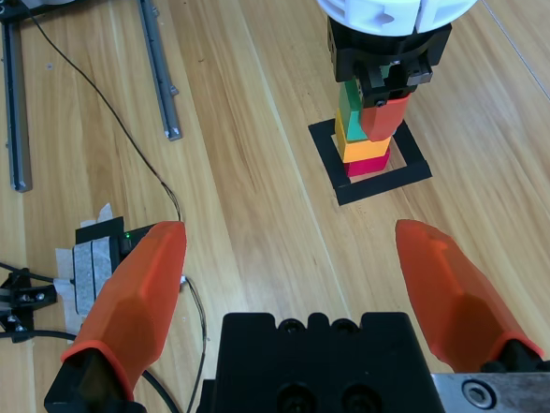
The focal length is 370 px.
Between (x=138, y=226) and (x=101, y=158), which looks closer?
(x=138, y=226)

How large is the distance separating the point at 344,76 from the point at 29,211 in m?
0.390

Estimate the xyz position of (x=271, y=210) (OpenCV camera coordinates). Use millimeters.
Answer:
(-3, 4, 389)

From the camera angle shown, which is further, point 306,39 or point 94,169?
point 306,39

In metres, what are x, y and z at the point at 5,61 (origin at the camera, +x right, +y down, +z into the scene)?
(-0.356, -0.191, 0.483)

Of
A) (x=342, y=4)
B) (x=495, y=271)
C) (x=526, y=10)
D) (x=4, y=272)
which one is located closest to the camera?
(x=342, y=4)

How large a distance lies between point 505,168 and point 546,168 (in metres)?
0.040

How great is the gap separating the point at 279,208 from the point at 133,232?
158 mm

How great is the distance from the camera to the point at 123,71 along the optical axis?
47.5cm

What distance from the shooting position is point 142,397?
34.1cm

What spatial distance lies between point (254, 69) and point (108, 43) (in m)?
0.211

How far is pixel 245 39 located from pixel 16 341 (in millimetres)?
429

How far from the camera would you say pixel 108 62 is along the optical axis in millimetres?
483

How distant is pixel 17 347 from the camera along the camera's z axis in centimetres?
37.0

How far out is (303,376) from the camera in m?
0.069

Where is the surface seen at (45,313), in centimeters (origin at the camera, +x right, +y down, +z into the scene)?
(-24.0, 11.2, 37.9)

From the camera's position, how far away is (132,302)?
0.321 feet

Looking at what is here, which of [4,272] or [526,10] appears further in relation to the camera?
[526,10]

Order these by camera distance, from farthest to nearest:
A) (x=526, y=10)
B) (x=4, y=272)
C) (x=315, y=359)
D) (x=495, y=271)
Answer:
(x=526, y=10) > (x=4, y=272) > (x=495, y=271) > (x=315, y=359)

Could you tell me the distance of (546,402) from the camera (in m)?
0.070

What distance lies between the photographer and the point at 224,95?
0.445 m

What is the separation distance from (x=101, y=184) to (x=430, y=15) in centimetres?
37.8

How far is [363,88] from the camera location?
21.3cm
